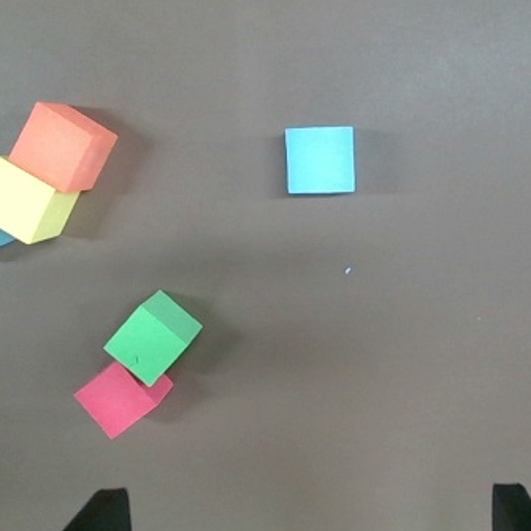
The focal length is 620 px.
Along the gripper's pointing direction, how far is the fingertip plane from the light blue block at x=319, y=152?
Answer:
That'd be 40.7 centimeters.
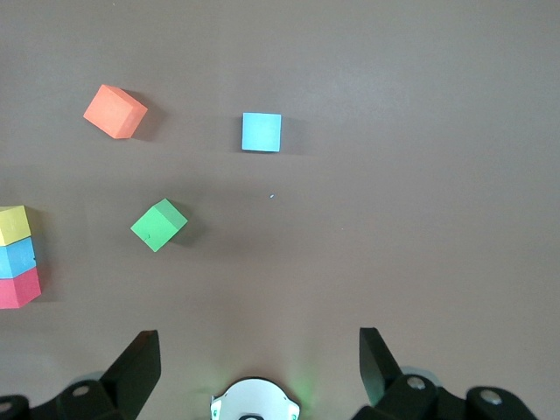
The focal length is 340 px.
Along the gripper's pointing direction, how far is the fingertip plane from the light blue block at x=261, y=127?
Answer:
That'd be 39.6 centimeters.
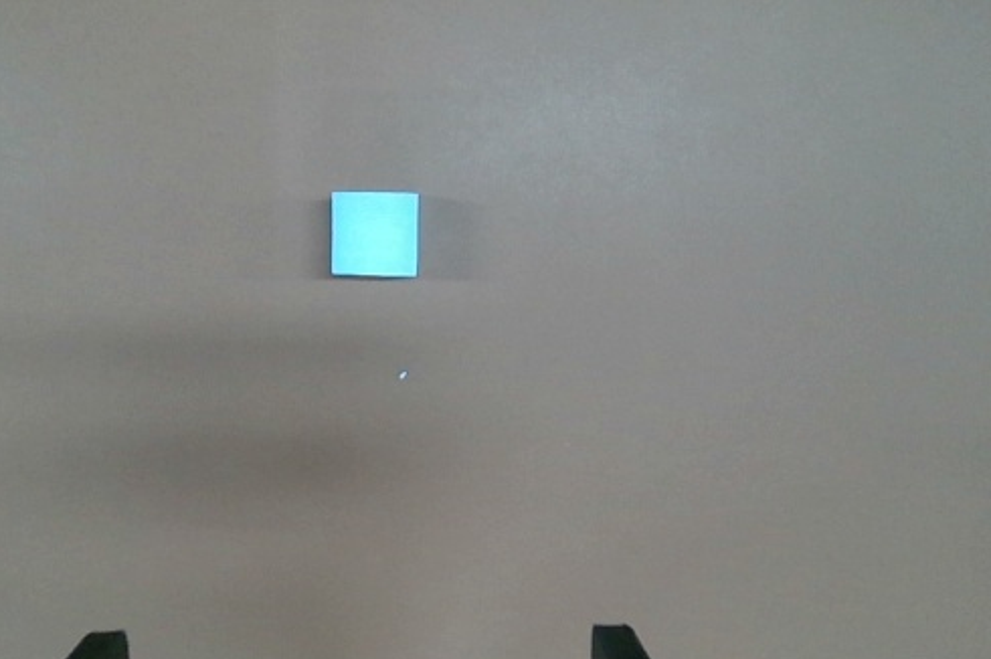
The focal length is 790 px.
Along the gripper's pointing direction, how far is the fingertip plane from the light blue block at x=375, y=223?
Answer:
That'd be 40.5 centimeters.
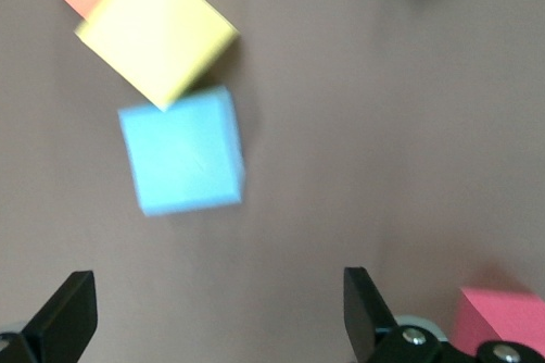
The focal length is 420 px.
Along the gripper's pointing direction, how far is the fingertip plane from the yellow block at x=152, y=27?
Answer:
That'd be 7.6 centimeters.
